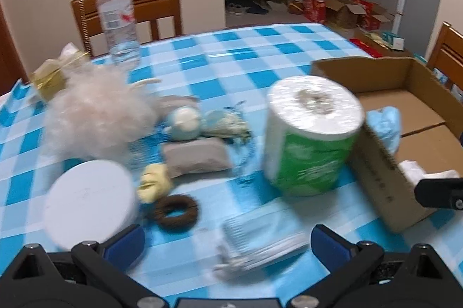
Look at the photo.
With focus locked on the pale blue round plush toy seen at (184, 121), does the white lid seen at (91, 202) sit in front of the focus or behind the focus?
In front of the focus.
If you average the pixel positions of the white lid and the pale blue round plush toy, is the result to the right or left of the white lid?
Right.
If you kept only the pixel columns with index below width / 2, would the white lid still be visible?
Yes.
Suppose one were moved onto the camera's line of sight to the other, both keeping their distances. Which of the white lid or the grey pouch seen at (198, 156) would do the blocking?
The white lid.
